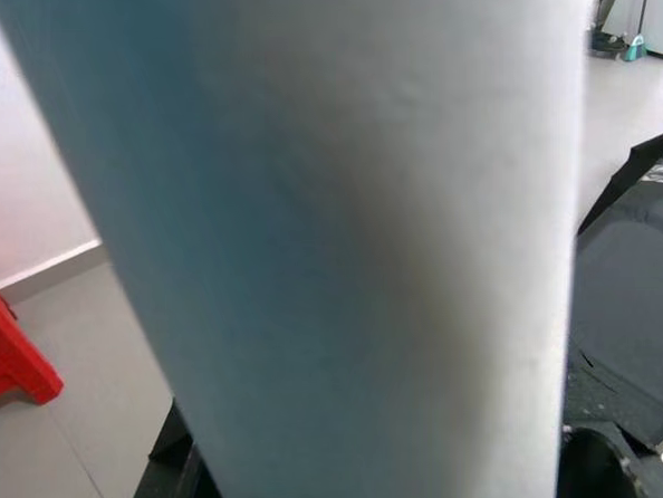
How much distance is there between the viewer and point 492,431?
2.17 inches

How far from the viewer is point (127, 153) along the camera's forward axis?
0.04m

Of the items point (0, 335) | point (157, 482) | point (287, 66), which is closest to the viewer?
point (287, 66)

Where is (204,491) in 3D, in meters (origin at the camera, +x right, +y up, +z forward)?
(-0.018, -0.034, 0.064)

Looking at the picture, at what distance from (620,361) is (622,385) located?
0.91 inches

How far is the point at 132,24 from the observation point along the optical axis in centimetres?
4.1

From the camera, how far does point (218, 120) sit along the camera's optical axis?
0.131ft

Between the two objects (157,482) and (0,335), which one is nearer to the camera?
(157,482)

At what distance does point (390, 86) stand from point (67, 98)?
3.4 centimetres

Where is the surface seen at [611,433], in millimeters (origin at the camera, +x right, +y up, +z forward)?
(39, -26, 63)

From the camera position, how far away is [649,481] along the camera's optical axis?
0.200 feet

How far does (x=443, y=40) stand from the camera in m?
0.04

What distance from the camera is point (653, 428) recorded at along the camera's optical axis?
0.31 metres

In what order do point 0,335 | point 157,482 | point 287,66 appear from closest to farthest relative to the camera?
point 287,66, point 157,482, point 0,335

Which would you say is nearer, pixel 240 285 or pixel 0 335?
pixel 240 285

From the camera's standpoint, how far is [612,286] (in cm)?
40.6

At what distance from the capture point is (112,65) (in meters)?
0.04

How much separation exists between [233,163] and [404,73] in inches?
0.69

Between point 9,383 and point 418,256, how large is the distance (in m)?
1.21

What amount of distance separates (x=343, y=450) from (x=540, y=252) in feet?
0.11

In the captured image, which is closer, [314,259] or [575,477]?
[314,259]

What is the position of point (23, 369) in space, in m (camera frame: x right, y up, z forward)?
(-0.660, -0.257, 0.968)

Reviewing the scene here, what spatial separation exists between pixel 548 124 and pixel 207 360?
4.5 cm
